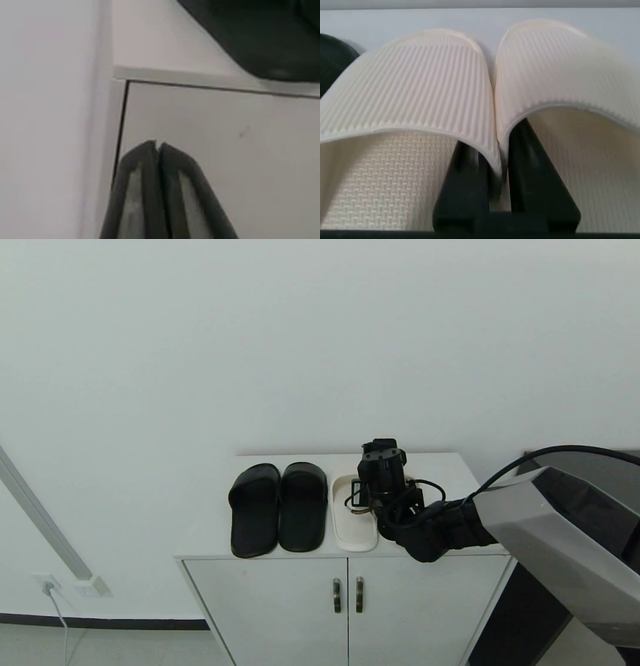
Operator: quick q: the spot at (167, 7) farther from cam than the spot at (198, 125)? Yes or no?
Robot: Yes.
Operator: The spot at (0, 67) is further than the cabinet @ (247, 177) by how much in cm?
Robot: About 21.3 centimeters.
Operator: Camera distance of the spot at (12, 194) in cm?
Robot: About 64.5 centimeters.
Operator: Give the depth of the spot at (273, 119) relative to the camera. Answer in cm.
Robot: About 32.2 centimeters.
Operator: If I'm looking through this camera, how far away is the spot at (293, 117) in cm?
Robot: About 32.3 centimeters.
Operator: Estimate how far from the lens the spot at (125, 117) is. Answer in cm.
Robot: About 30.5 centimeters.
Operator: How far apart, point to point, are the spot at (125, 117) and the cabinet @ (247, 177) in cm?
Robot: About 9.4 centimeters.
